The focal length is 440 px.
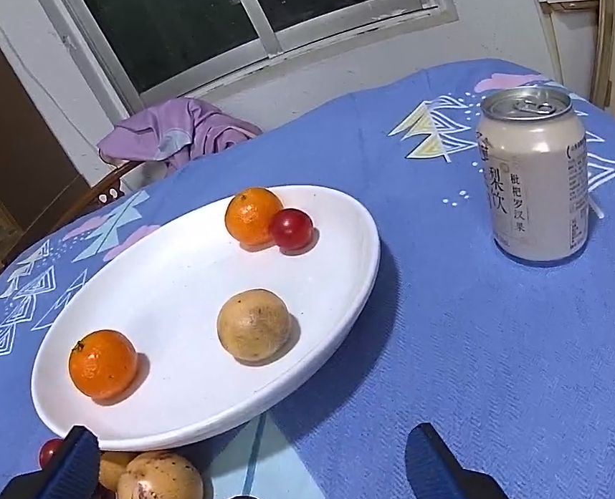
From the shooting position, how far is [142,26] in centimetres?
134.3

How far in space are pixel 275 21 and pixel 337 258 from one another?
1283mm

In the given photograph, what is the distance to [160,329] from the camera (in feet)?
1.006

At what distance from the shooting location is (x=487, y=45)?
1.214 meters

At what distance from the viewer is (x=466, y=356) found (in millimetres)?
209

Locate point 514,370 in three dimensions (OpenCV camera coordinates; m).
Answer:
(0.101, 0.054, 0.191)

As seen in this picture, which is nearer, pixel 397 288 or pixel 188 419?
pixel 188 419

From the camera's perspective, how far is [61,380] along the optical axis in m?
0.263

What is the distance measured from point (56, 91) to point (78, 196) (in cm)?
39.5

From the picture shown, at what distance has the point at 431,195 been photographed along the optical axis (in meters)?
0.339

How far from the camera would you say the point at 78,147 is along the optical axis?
4.649ft

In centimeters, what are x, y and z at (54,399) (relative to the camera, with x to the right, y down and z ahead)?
(-16.3, 9.4, 23.9)

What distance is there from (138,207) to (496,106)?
0.473 m

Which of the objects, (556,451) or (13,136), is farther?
(13,136)

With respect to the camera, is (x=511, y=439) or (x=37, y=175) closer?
(x=511, y=439)

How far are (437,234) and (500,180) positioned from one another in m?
0.081

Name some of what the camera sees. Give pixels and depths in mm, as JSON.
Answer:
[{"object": "drink can", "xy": [531, 182], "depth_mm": 209}, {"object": "tan fruit", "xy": [252, 325], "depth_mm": 231}]

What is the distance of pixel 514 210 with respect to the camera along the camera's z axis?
227mm
